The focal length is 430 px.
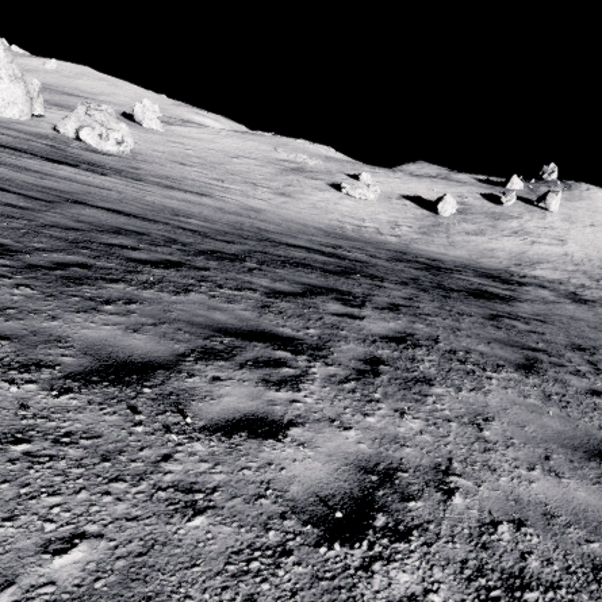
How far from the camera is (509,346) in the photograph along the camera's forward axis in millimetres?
7742

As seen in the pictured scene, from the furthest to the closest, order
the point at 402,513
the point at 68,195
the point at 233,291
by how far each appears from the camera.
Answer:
the point at 68,195
the point at 233,291
the point at 402,513

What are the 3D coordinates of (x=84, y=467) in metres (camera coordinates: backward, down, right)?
(-2.45, 0.93, -1.19)

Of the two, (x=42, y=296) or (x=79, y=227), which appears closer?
(x=42, y=296)

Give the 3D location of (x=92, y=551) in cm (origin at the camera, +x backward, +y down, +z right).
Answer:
(-194, 114, -94)

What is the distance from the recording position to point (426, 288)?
42.0 feet

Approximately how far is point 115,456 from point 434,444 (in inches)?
96.2

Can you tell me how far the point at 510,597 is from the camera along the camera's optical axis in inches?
82.4

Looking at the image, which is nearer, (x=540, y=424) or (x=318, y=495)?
(x=318, y=495)

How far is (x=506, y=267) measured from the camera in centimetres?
3164

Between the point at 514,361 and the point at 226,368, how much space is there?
5025 mm

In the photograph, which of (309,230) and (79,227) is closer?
(79,227)

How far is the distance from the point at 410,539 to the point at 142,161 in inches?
1394

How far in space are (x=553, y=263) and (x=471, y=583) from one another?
39254 mm

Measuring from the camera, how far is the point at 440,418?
4019mm

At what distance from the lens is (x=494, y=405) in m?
4.67

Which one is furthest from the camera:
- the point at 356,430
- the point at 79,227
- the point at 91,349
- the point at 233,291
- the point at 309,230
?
the point at 309,230

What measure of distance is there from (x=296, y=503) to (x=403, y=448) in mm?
1217

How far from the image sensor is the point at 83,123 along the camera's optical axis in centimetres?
3384

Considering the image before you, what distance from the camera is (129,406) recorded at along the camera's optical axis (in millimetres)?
3106

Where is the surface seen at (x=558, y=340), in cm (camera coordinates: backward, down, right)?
(-975, 94, 616)

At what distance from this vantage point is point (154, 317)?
4.88 metres

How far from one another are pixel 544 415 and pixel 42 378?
4967 millimetres
